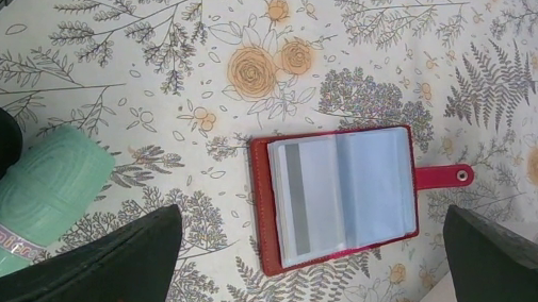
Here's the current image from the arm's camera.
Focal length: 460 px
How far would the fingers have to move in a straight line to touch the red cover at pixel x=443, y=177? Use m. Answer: 0.300 m.
